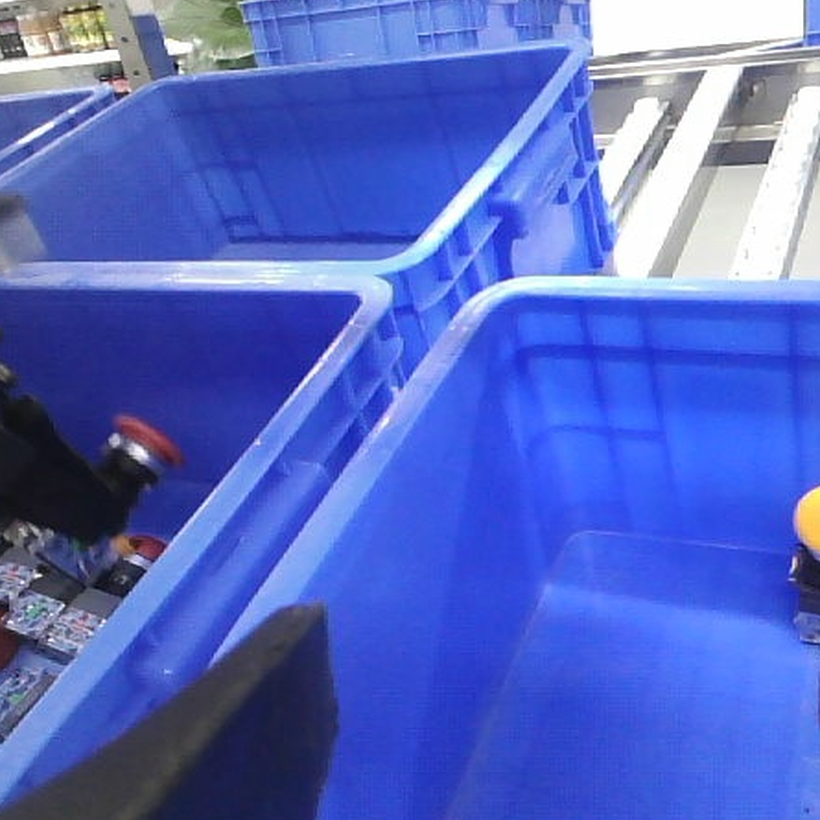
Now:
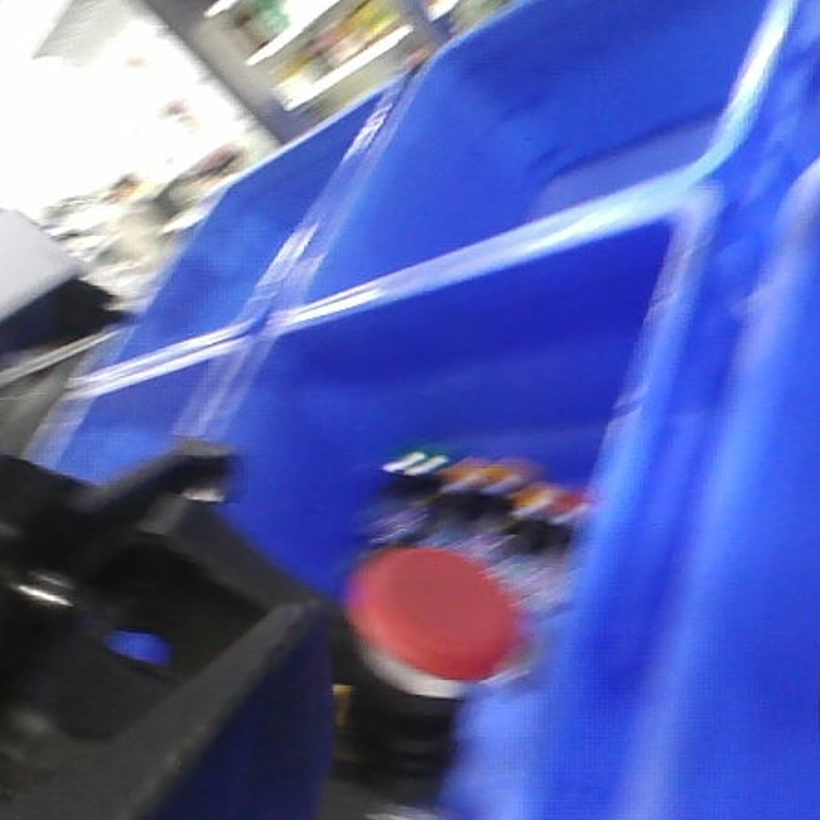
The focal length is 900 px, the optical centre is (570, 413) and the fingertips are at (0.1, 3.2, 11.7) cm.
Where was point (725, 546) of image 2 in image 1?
[300, 588]
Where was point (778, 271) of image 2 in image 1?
[433, 362]
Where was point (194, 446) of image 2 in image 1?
out of view
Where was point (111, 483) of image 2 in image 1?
out of view
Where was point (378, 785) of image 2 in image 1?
out of view
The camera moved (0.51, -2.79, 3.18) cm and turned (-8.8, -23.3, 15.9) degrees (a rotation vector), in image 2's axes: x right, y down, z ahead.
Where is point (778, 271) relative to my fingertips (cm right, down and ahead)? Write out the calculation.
Match in image 1: (433, 362)
Lens distortion: small
Without the rotation = (433, 362) rotated by (8.8, 23.3, -15.9) degrees = (773, 208)
Parallax in y = 208 - 271 = -63 px
Pixels from centre = 208 - 413 = -205 px
Depth = (focal length * move down - pixels from centre * move ahead) / parallax = (900 * (-2.79) - (-205) * 3.18) / (-63) = (-2511 - (-651.9)) / (-63) = -1859.1 / (-63) = 29.5 cm
Right of the camera = (x - centre x) * depth / focal length = (778 - 570) * 29.5 / 900 = 6.8 cm
Down from the camera = (y - centre y) * depth / focal length = (271 - 413) * 29.5 / 900 = -4.7 cm
Offset = (right, down, depth) - fingertips = (6.8, -4.7, 29.5) - (0.1, 3.2, 11.7) = (6.7, -7.9, 17.8) cm
Between the fingers? no
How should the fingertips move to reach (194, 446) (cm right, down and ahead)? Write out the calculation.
Match in image 1: out of view, so can't triangulate
Depth: about 24.3 cm
Right of the camera = (x - centre x) * depth / focal length = (194 - 570) * 24.3 / 900 = -10.2 cm
Down from the camera = (y - centre y) * depth / focal length = (446 - 413) * 24.3 / 900 = 0.9 cm
Offset = (right, down, depth) - fingertips = (-10.2, 0.9, 24.3) - (0.1, 3.2, 11.7) = (-10.3, -2.3, 12.6) cm
Between the fingers? no
